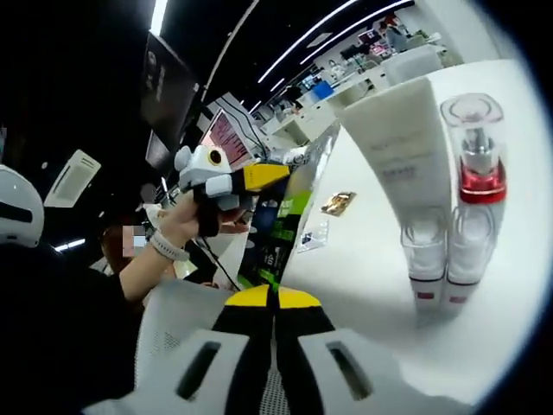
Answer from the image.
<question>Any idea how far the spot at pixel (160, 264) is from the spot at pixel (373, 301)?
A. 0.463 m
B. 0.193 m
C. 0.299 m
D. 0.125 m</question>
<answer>C.</answer>
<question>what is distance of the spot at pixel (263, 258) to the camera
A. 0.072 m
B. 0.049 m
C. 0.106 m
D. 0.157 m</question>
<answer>D.</answer>
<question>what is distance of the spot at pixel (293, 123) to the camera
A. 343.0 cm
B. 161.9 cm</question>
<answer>A.</answer>
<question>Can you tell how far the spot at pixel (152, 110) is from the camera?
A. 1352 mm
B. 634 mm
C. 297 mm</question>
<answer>B.</answer>
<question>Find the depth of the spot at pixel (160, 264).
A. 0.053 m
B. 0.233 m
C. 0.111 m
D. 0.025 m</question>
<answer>B.</answer>
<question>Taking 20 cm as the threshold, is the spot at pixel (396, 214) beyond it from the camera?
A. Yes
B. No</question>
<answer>B.</answer>
